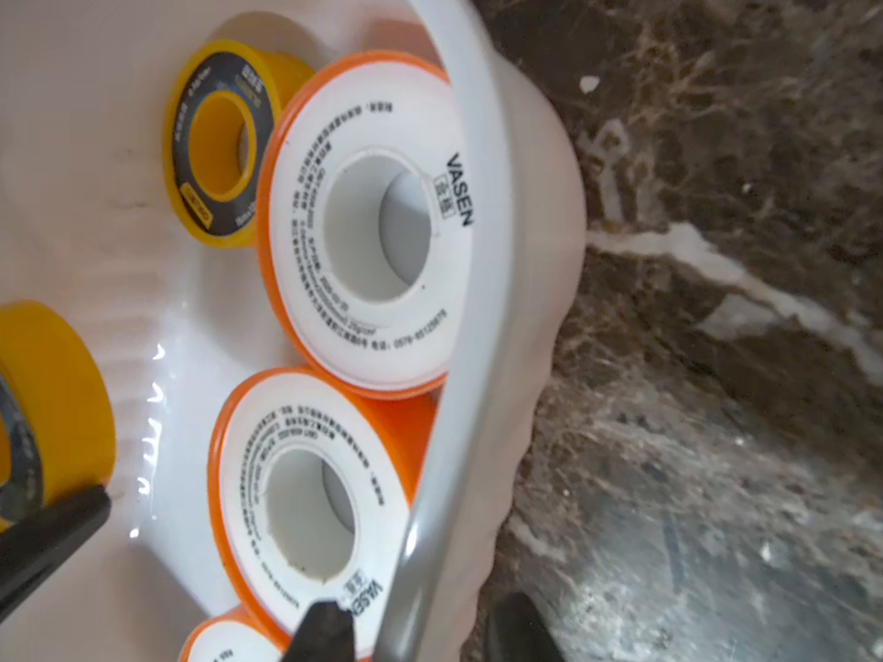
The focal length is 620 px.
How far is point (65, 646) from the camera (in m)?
0.22
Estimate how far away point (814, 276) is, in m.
0.12
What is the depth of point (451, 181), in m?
0.13
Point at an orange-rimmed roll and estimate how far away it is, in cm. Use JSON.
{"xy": [314, 454], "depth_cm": 16.2}
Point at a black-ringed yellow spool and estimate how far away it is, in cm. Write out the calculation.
Location: (234, 85)
Opposite edges: (189, 231), (254, 49)
Span in pixels = sqrt((254 - 189)^2 + (231 - 49)^2) = 193 px
Physical span: about 5.4 cm
Distance = focal length * physical span / span in pixels = 620 * 5.4 / 193 = 17.3 cm
